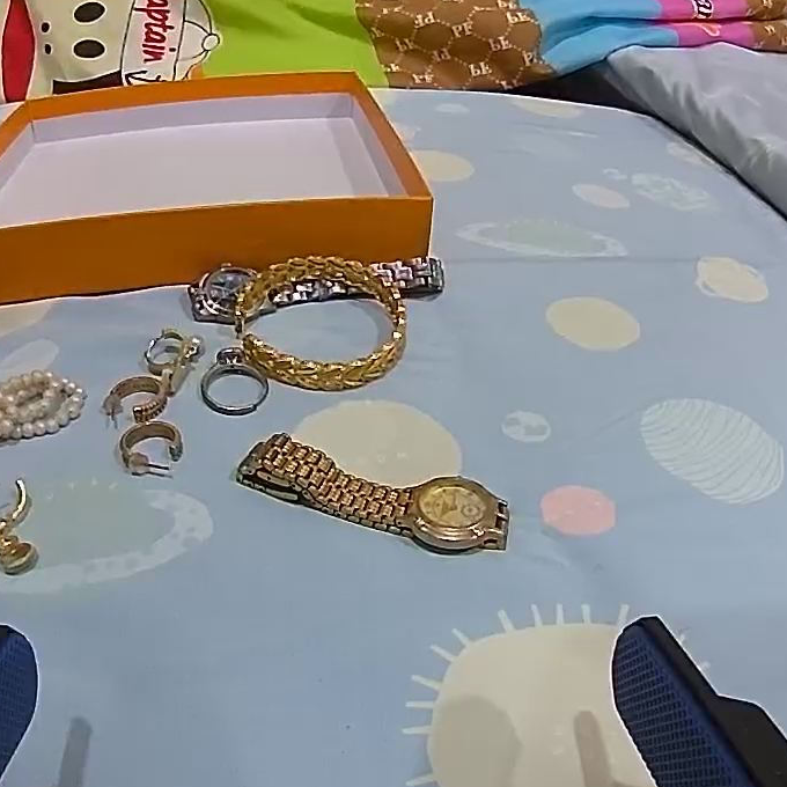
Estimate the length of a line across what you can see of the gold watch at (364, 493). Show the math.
Actual size ≈ 7.1 cm
Opposite edges: (241, 463), (507, 528)
Apparent size = √((507 − 241)² + (528 − 463)²) = 274 px
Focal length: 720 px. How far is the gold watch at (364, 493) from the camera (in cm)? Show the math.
Distance = focal length × actual size ÷ apparent size = 720 × 7.1 ÷ 274 = 18.7 cm
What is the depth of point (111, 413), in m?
0.209
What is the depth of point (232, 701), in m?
0.142
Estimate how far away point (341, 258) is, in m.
0.256
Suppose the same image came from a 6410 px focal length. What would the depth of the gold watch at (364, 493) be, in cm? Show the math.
Distance = focal length × actual size ÷ apparent size = 6410 × 7.1 ÷ 274 = 166.1 cm
